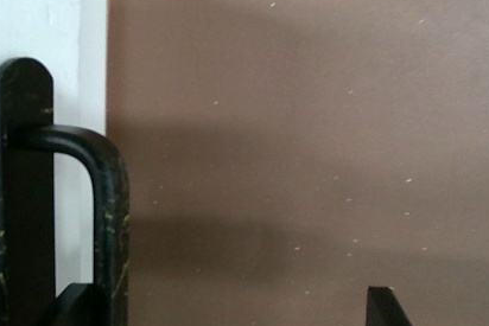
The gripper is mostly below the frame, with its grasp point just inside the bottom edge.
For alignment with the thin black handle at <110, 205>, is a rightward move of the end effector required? no
